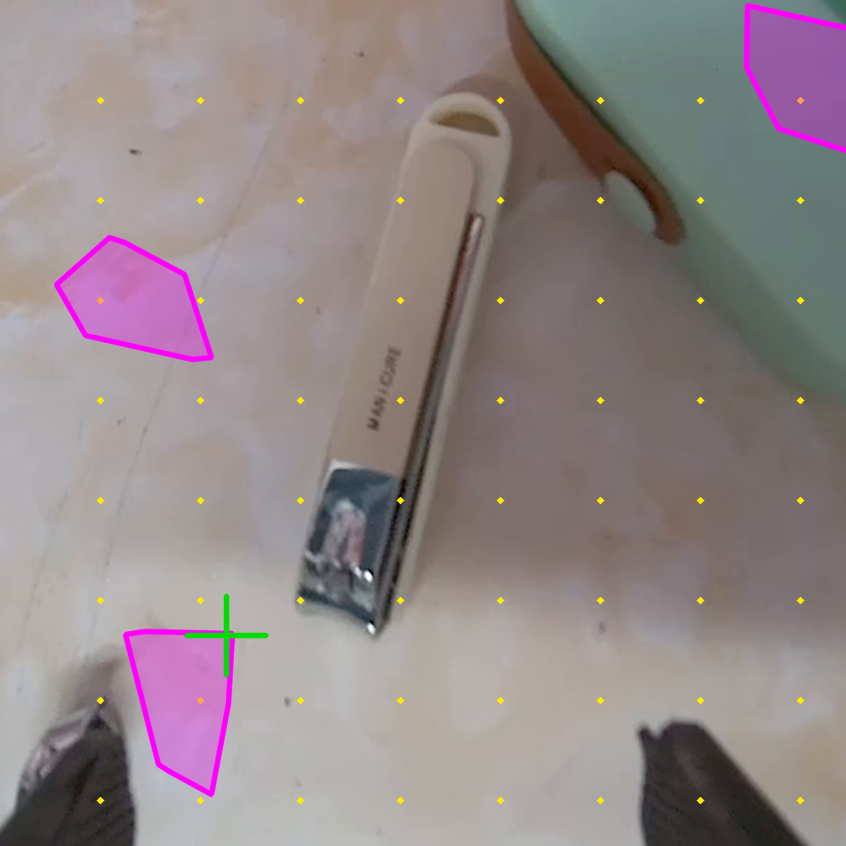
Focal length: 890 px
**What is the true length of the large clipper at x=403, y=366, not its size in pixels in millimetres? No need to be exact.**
91 mm

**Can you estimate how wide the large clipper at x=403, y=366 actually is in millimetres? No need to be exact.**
19 mm

